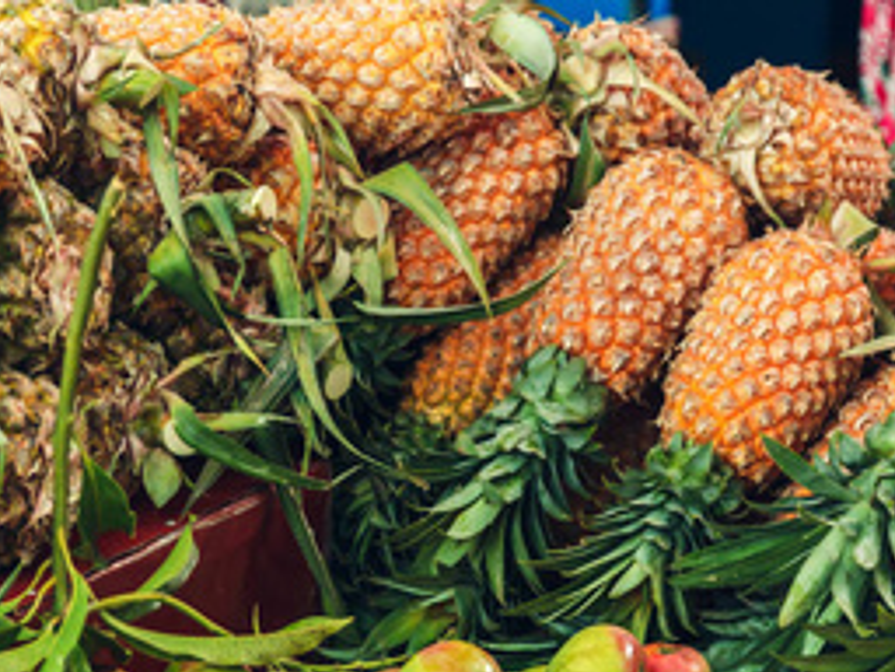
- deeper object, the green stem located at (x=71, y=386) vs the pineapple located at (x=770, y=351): The pineapple.
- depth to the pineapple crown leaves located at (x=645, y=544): 5.2 feet.
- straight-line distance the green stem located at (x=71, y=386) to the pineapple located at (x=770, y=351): 1.7 feet.
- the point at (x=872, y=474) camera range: 4.9 feet.
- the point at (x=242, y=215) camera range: 4.8 feet.
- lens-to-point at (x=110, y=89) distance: 4.8 feet.
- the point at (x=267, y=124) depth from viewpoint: 5.1 feet.
